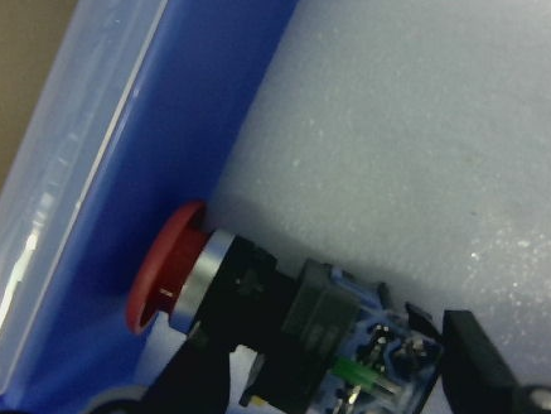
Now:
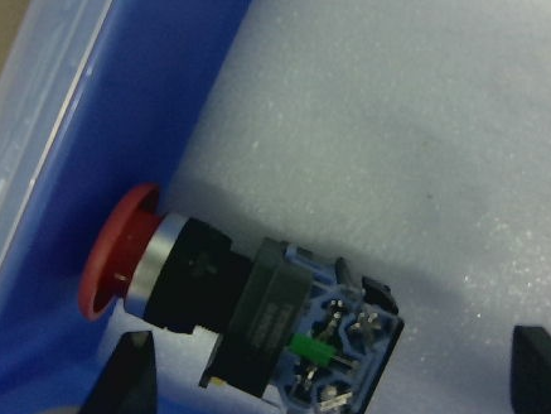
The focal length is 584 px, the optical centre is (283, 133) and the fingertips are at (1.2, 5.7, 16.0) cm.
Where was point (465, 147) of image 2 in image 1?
[510, 163]
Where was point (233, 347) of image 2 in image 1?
[276, 367]
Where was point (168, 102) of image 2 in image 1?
[210, 120]
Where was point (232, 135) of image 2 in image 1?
[273, 152]
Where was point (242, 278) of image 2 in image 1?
[289, 298]
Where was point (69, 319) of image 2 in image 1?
[113, 336]
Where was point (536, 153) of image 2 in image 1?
out of view
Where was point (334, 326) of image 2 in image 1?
[379, 351]
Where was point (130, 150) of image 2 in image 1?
[175, 167]
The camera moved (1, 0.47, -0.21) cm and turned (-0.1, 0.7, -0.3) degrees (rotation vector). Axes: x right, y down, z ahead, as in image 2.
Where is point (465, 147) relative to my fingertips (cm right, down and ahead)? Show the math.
In image 1: (510, 163)
Lens distortion: small
Corrected for the turn = (510, 163) rotated by (0.1, -0.7, 0.3) degrees = (502, 163)
Disparity in x = 502 - 465 = 37 px
Pixels from centre = 502 - 283 = 219 px
Depth = (focal length * move right - pixels from centre * move ahead) / disparity = (584 * 1 - 219 * (-0.21)) / 37 = (584 - (-45.99)) / 37 = 629.99 / 37 = 17.0 cm
Right of the camera = (x - centre x) * depth / focal length = (465 - 283) * 17.0 / 584 = 5.3 cm
Down from the camera = (y - centre y) * depth / focal length = (147 - 133) * 17.0 / 584 = 0.4 cm
From the fingertips = (right, down, depth) - fingertips = (5.3, 0.4, 17.0) - (1.2, 5.7, 16.0) = (4.1, -5.3, 1.0) cm
Would the fingertips close on that exact spot? no
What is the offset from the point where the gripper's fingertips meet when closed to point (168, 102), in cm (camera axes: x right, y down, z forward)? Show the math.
In image 1: (210, 120)
Lens distortion: small
Corrected for the turn = (210, 120) rotated by (0.1, -0.7, 0.3) degrees = (203, 119)
Disparity in x = 203 - 168 = 35 px
Pixels from centre = 203 - 283 = -80 px
Depth = (focal length * move right - pixels from centre * move ahead) / disparity = (584 * 1 - (-80) * (-0.21)) / 35 = (584 - 16.8) / 35 = 567.2 / 35 = 16.2 cm
Right of the camera = (x - centre x) * depth / focal length = (168 - 283) * 16.2 / 584 = -3.2 cm
Down from the camera = (y - centre y) * depth / focal length = (102 - 133) * 16.2 / 584 = -0.9 cm
From the fingertips = (right, down, depth) - fingertips = (-3.2, -0.9, 16.2) - (1.2, 5.7, 16.0) = (-4.4, -6.6, 0.2) cm
Would the fingertips close on that exact spot? no
